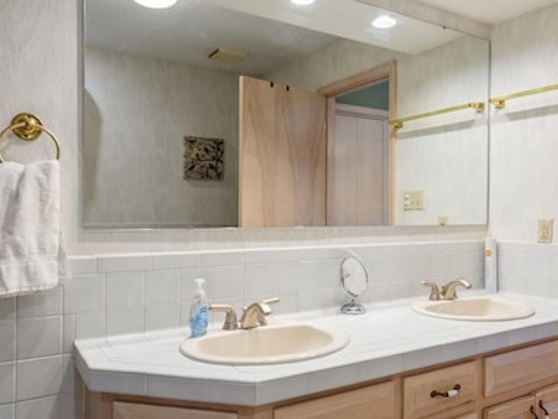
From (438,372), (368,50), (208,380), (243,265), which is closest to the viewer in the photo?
(208,380)

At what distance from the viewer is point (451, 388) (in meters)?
1.47

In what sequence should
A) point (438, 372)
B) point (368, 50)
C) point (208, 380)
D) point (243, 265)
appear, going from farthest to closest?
point (368, 50)
point (243, 265)
point (438, 372)
point (208, 380)

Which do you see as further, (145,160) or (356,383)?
(145,160)

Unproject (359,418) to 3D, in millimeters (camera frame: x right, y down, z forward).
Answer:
(215, 549, 1310)

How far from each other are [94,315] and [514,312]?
152 cm

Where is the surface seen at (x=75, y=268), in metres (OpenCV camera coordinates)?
(-0.58, 0.17, 1.50)

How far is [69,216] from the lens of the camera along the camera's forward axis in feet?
5.03

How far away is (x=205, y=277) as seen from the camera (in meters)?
1.67

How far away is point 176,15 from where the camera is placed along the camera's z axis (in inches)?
67.0

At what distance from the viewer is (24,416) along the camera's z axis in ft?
4.71

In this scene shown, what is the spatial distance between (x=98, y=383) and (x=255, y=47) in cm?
121

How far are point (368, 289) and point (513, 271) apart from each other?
2.50 feet

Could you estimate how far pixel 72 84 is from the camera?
5.02 feet

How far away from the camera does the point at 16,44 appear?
1456mm

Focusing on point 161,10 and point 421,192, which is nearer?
point 161,10

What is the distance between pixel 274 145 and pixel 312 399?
0.95m

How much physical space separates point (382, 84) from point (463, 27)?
569mm

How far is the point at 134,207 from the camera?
1621mm

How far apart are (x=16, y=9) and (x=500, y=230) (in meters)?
2.08

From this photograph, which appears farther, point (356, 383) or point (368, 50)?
point (368, 50)

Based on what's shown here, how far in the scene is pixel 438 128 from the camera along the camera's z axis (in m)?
2.27

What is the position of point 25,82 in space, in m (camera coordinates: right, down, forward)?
(-0.71, -0.36, 1.47)
